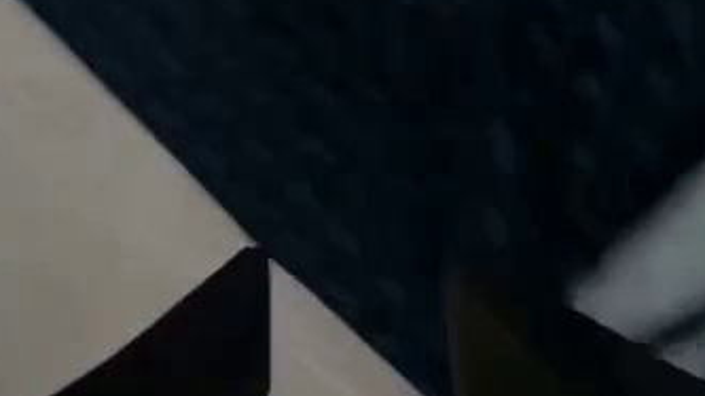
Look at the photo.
Quick one: the point at (422, 47) or the point at (490, 358), which is farther out from the camera? point at (422, 47)
What's the additional depth of the point at (7, 9) compared with the point at (623, 365)? In cm, please. Just the number. 13.8
From the camera, how far is the point at (390, 47)? In cm, please. Just the number. 19.8
I'm wondering how far the point at (490, 358) is from the point at (308, 128). In cm, please. Just the number. 12.8
What's the distance from my viewpoint to the point at (308, 128)? In cm, please. Just the number. 20.7
how far away is the point at (312, 265) from the camera in this shot
In cm, please. Just the number. 21.4
